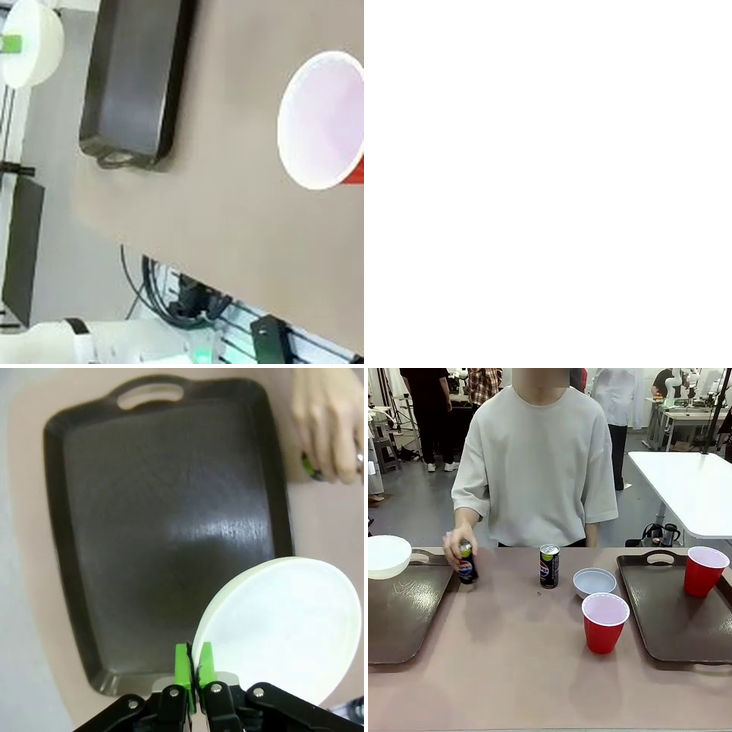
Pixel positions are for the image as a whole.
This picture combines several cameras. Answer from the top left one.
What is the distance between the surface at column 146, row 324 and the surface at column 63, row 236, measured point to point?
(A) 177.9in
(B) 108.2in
(B) 108.2in
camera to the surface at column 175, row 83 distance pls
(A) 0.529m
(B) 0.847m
(B) 0.847m
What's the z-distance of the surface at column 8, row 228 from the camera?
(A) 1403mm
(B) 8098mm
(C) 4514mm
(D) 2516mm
(C) 4514mm
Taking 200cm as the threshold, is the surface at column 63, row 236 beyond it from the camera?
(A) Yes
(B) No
(A) Yes
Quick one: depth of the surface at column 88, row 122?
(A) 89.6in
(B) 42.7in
(B) 42.7in
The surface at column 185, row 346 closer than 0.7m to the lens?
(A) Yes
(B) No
(B) No
